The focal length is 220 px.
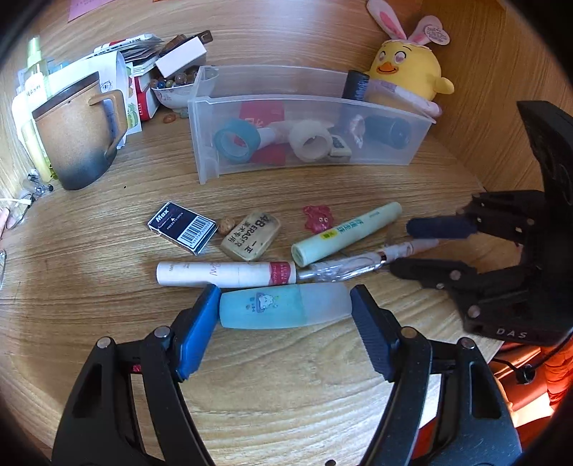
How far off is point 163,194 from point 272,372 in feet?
0.541

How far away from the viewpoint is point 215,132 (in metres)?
0.151

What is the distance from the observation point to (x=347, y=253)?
0.154 meters

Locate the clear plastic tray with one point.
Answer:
(415,137)

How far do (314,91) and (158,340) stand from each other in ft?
1.142

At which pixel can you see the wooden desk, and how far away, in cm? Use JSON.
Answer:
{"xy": [287, 387], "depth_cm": 9.6}

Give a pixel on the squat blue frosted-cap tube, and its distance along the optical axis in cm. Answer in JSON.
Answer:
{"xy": [283, 305], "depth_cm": 10.9}

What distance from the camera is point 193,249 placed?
0.439 ft

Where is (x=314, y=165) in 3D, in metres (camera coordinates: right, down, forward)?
(0.029, -0.067, 0.214)

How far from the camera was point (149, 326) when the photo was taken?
104 mm

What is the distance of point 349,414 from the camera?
3.39 inches

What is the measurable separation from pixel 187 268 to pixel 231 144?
105 mm

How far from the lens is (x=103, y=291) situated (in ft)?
0.360

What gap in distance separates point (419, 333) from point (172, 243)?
15.7cm

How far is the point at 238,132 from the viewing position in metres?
0.158

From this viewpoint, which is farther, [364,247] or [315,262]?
[364,247]

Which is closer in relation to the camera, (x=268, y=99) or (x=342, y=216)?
(x=268, y=99)

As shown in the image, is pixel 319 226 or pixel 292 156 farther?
pixel 292 156

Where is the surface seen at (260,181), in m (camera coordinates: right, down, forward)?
(-0.023, -0.044, 0.192)

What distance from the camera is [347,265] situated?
0.135m
